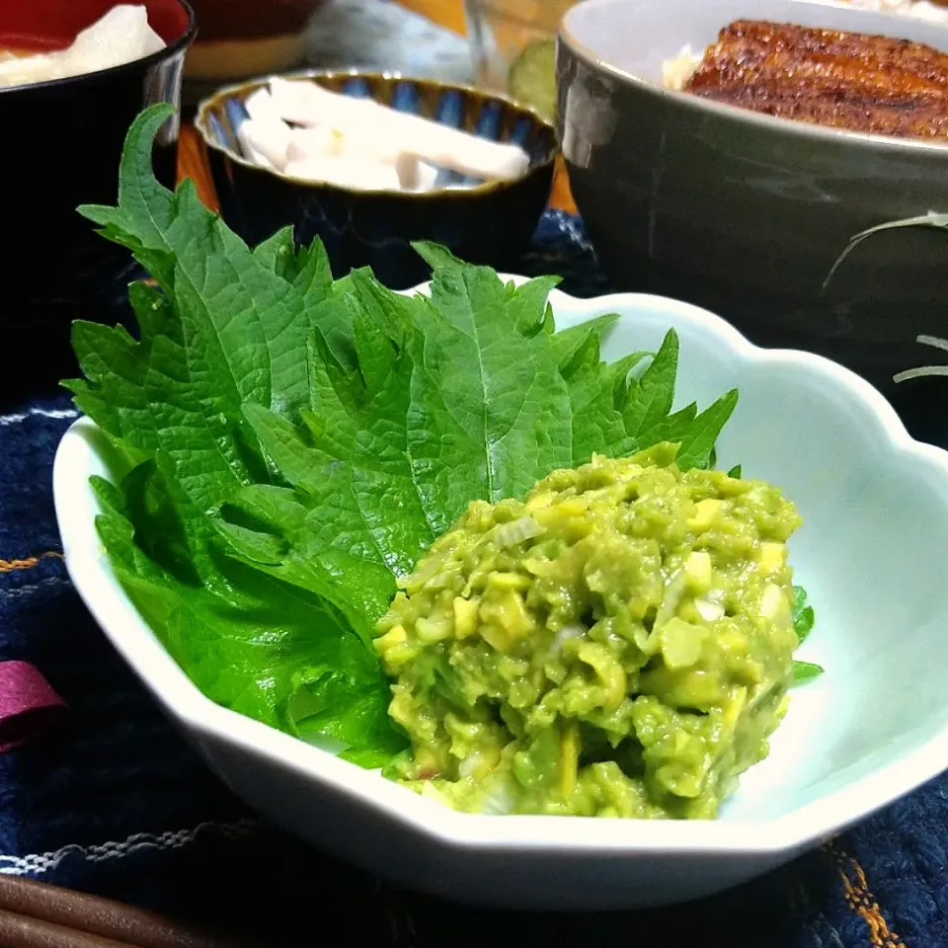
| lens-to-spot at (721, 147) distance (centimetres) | 35.9 |
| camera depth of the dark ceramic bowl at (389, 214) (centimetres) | 39.1 |
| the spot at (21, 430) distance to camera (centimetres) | 36.3 |
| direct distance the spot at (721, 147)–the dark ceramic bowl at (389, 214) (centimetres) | 8.3 |
